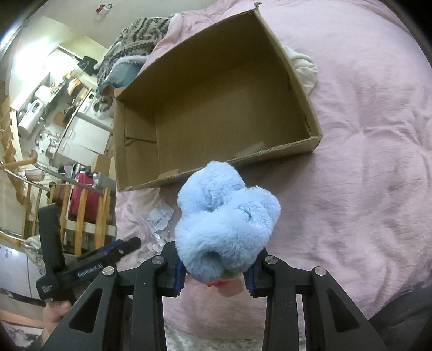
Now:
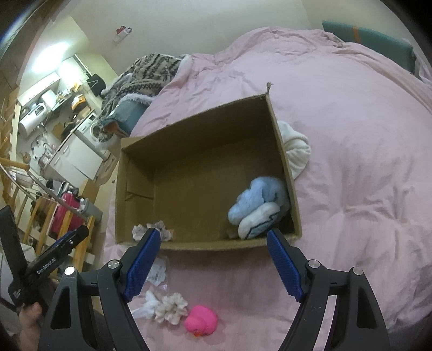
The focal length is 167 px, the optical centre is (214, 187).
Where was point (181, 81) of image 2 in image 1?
[174, 36]
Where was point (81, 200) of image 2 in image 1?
[94, 175]
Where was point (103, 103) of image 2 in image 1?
[98, 77]
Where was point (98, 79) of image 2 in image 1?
[89, 60]
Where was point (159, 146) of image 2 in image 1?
[153, 84]
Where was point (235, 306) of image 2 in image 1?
hidden
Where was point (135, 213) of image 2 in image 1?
[137, 158]
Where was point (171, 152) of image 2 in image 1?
[167, 90]
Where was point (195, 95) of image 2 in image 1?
hidden
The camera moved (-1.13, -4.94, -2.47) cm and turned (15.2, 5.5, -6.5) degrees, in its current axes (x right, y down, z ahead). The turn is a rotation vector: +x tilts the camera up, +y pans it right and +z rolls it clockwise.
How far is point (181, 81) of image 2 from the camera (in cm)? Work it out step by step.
Same point in image 1: (174, 36)
Lens distortion: too large to triangulate
Depth by eye ≈ 82.4 cm
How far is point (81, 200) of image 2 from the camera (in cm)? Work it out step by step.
Same point in image 1: (94, 175)
Lens distortion: too large to triangulate
Depth by eye ≈ 132.0 cm
